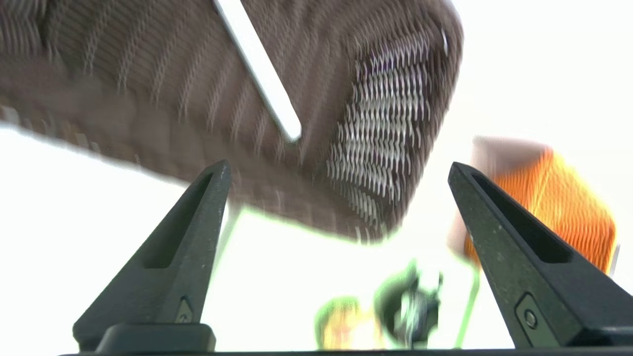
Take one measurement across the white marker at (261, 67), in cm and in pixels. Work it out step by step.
True span ≈ 2.1 cm
Endpoints: (250, 73), (271, 62)
Span in pixels = √((271 - 250)² + (73 - 62)²) = 24 px
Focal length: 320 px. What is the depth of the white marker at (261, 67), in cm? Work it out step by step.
Depth = focal length × true span / span in pixels = 320 × 2.1 / 24 = 28.0 cm
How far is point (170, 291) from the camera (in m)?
0.07
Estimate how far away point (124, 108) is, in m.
0.19
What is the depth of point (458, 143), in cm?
44.2
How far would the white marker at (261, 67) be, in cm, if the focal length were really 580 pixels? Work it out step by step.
Depth = focal length × true span / span in pixels = 580 × 2.1 / 24 = 50.8 cm
